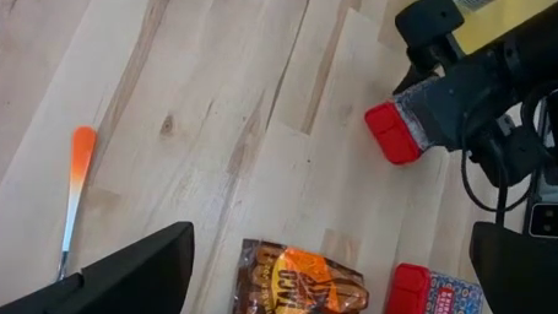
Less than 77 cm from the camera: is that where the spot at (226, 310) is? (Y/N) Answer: Y
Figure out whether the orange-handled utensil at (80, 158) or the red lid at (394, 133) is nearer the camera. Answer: It's the orange-handled utensil.
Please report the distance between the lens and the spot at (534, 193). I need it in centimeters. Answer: Around 50.0 cm.
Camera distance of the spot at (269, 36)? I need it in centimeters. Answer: The depth is 39.2 cm.
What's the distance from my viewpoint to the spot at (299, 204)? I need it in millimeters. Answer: 379 mm or so.
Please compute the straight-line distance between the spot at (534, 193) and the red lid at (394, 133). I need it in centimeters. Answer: Somewhere around 25.7 cm.
